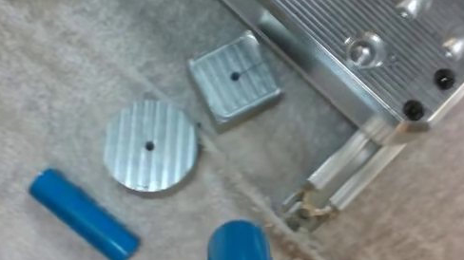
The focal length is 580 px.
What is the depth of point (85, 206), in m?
0.310
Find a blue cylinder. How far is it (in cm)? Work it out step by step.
Location: (64, 198)
Edge pixels: (37, 177), (132, 254)
Span in pixels = √((132 − 37)² + (254 − 177)²) = 122 px
Real span ≈ 6.6 cm
Distance = focal length × real span ÷ span in pixels = 580 × 6.6 ÷ 122 = 31.4 cm
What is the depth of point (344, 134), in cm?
33.6
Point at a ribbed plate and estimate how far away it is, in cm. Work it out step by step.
Location: (150, 153)
Edge pixels: (107, 140), (198, 153)
Span in pixels = √((198 − 107)² + (153 − 140)²) = 92 px
Real span ≈ 4.8 cm
Distance = focal length × real span ÷ span in pixels = 580 × 4.8 ÷ 92 = 30.3 cm
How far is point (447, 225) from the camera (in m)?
0.329
